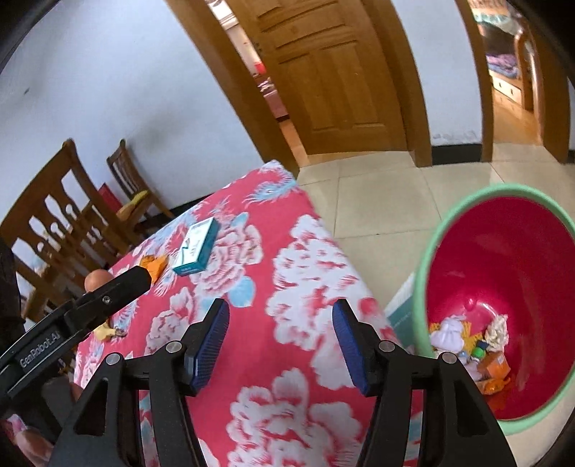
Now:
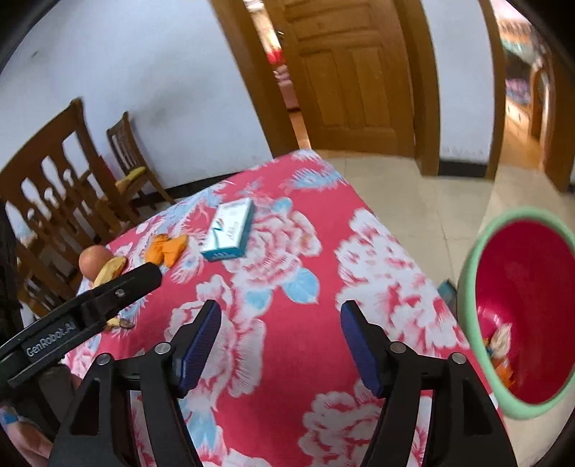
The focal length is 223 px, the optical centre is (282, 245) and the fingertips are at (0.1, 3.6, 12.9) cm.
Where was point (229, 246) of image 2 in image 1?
[190, 262]
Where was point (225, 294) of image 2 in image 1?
[188, 303]
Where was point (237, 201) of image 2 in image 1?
[204, 220]
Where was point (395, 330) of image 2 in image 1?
[316, 332]
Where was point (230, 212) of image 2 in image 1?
[196, 231]
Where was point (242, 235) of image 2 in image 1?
[201, 251]
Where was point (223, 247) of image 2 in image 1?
[186, 263]
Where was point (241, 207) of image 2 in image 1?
[205, 226]
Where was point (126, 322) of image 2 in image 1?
[120, 331]
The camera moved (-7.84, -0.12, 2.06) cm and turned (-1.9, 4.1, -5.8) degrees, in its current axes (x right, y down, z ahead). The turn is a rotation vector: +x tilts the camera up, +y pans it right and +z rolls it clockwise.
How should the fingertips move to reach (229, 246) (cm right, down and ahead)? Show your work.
Same point in image 1: (190, 262)
Lens distortion: too large to triangulate
Depth by eye: about 23.7 cm
Right of the camera = (x - centre x) * depth / focal length = (229 - 282) * 23.7 / 223 = -5.6 cm
Down from the camera = (y - centre y) * depth / focal length = (246 - 245) * 23.7 / 223 = 0.1 cm
Offset = (right, down, depth) - fingertips = (-5.6, 0.1, 23.7) - (0.1, 3.6, 12.9) = (-5.7, -3.5, 10.8) cm
Would closing now pinch that exact spot? no
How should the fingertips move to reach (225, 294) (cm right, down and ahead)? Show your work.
Same point in image 1: (188, 303)
Lens distortion: too large to triangulate
Depth by eye: about 21.7 cm
Right of the camera: about -5.8 cm
Down from the camera: about 5.0 cm
Offset = (right, down, depth) - fingertips = (-5.8, 5.0, 21.7) - (0.1, 3.6, 12.9) = (-5.9, 1.4, 8.8) cm
Would closing now pinch that exact spot? no
